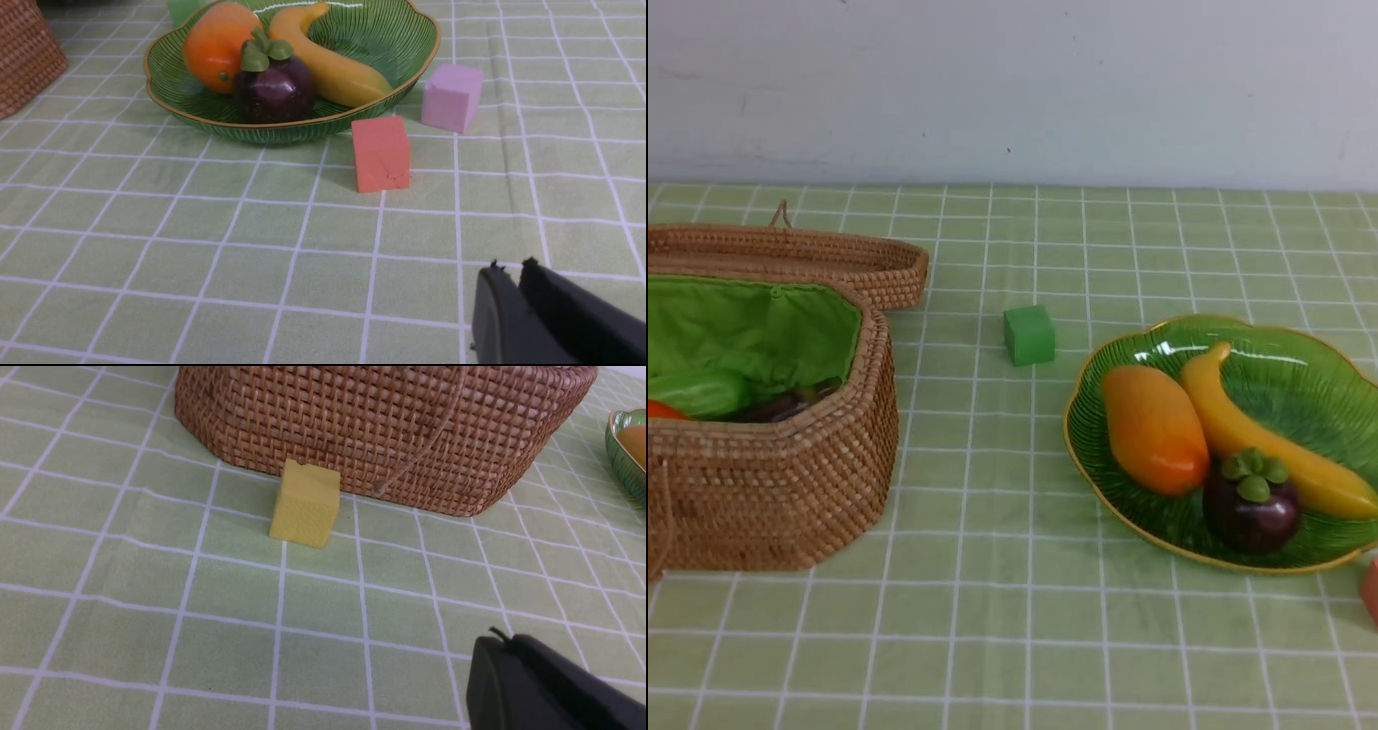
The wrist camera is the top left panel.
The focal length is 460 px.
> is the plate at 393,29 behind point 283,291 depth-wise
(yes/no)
Yes.
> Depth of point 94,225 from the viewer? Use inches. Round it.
12 in.
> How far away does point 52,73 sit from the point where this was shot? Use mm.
466 mm.
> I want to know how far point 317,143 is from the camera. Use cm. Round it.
36 cm.
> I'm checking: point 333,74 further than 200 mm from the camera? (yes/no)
Yes.
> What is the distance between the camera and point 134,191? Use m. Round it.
0.34 m.
